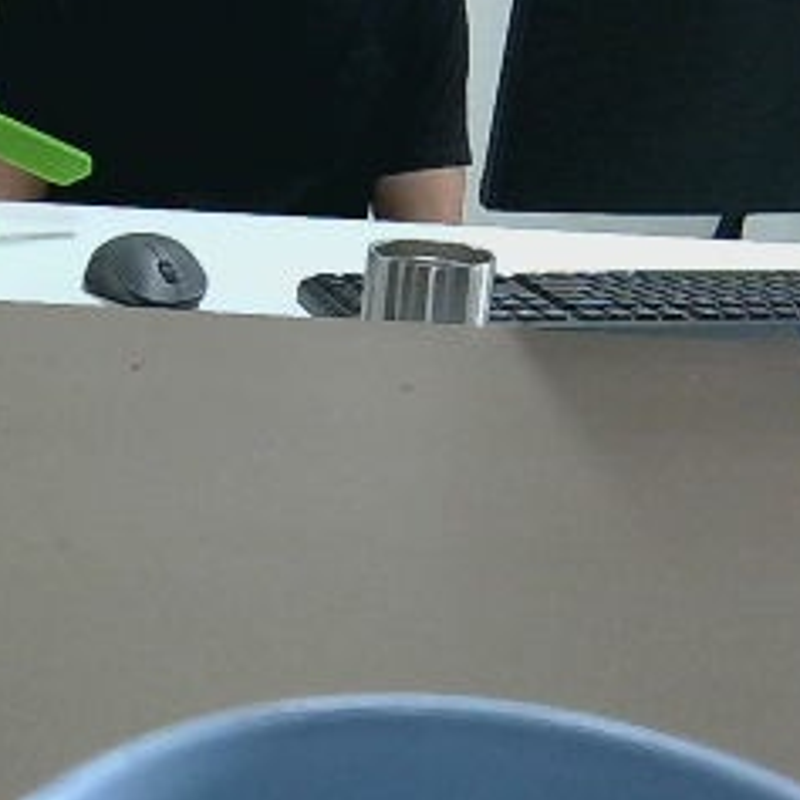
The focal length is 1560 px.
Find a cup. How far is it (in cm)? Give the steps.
Location: (437, 281)
Edges: (367, 278), (492, 284)
Span in pixels = sqrt((492 - 367)**2 + (284 - 278)**2) = 125 px
Real span ~ 5.5 cm
Depth = focal length * real span / span in pixels = 1560 * 5.5 / 125 = 68.6 cm
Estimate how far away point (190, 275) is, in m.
1.038
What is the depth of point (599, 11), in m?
0.682
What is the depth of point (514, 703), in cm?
36.0
